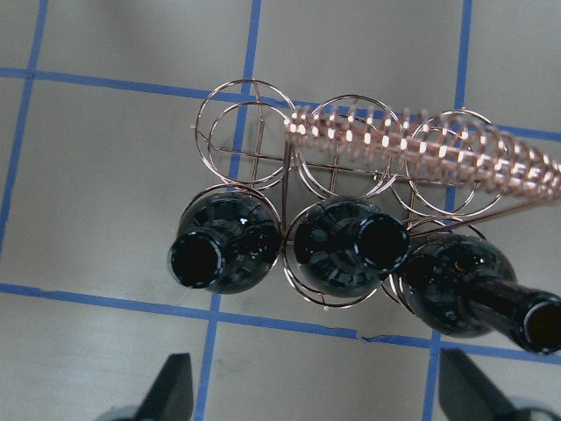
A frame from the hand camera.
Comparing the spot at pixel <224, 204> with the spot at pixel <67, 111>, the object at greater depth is the spot at pixel <67, 111>.
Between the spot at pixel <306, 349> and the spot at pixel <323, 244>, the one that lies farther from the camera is the spot at pixel <306, 349>.
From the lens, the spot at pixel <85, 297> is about 17 inches away.
